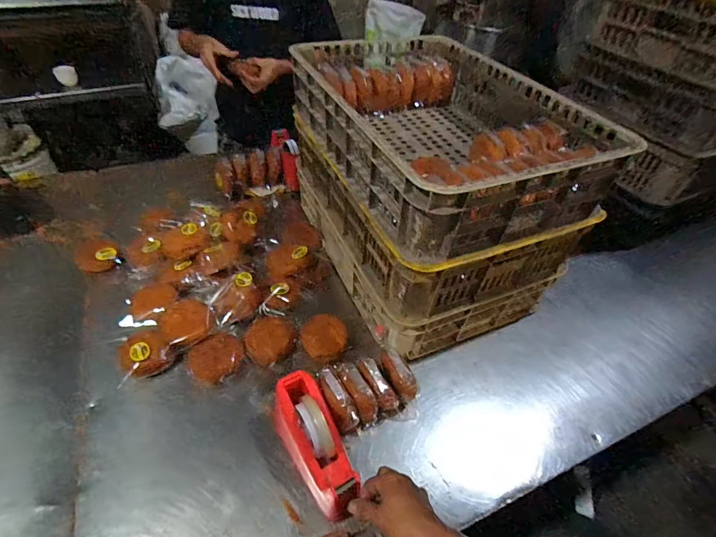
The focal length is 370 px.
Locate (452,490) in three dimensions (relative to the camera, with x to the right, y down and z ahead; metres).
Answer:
(0.151, 0.353, 0.594)

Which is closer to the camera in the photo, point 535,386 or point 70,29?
point 535,386

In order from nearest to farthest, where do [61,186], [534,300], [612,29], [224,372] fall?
[224,372] < [534,300] < [612,29] < [61,186]

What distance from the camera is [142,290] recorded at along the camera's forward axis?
77.7 centimetres

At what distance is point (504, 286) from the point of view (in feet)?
2.296

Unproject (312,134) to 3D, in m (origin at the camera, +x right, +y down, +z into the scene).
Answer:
(-0.096, -0.284, 0.789)

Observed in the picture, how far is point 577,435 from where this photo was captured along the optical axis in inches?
26.11

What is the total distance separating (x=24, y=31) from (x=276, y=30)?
5.195ft

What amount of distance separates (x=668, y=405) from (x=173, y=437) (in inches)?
35.85

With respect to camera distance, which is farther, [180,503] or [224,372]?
[224,372]

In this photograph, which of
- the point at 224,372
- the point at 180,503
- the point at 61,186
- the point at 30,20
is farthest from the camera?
the point at 30,20

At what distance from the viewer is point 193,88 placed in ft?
7.062

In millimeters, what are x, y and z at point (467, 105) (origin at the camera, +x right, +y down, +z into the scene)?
(264, -393, 900)

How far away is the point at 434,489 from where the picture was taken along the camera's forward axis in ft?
1.927

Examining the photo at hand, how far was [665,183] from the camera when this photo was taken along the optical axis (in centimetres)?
86.4

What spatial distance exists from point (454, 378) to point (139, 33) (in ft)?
8.327

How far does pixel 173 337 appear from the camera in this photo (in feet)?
2.258

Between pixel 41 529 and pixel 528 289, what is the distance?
2.887 feet

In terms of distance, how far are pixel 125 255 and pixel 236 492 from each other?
58.1cm

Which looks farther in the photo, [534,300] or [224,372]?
[534,300]

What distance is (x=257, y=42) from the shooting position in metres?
1.205

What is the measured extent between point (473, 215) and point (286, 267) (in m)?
0.456

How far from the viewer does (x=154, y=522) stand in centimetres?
53.6
